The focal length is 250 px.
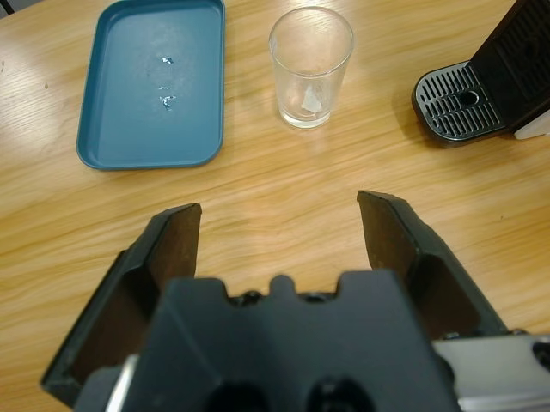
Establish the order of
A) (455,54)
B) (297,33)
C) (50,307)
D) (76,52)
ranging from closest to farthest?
(297,33) → (50,307) → (455,54) → (76,52)

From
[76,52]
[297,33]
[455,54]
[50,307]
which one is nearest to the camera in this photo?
[297,33]

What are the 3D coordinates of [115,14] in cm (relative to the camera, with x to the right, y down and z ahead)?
(-21.9, -27.6, 32.9)

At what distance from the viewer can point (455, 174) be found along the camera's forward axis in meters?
0.272

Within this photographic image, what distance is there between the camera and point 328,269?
261 mm

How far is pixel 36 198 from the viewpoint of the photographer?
0.292 m

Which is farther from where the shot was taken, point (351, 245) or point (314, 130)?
point (314, 130)

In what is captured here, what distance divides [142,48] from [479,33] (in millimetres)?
420

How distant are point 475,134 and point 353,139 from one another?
118 millimetres

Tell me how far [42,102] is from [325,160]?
363 mm

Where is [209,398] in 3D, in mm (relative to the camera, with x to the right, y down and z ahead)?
(-11, 28, 40)

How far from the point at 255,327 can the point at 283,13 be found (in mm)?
396

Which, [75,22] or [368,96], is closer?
[368,96]

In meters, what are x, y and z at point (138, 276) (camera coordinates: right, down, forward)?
(-0.042, 0.016, 0.075)

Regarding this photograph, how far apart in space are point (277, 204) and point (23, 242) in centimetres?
29.1

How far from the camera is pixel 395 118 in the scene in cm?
28.8

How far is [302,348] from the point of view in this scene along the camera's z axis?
4.5 centimetres

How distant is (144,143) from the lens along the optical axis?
11.65 inches

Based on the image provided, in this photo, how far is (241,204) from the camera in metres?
0.279

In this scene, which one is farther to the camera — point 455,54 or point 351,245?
point 455,54

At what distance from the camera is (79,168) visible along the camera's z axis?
0.296m

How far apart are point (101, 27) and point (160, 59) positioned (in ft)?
0.317

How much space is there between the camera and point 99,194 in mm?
289
